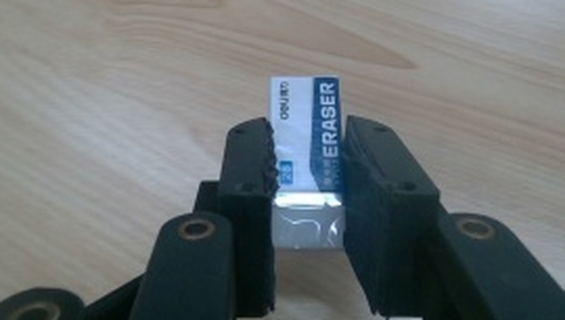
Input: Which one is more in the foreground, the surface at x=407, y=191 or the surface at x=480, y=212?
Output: The nearer one is the surface at x=407, y=191.
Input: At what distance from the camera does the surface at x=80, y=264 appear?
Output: 5.1 inches.
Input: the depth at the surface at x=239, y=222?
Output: It's roughly 2.9 inches from the lens.
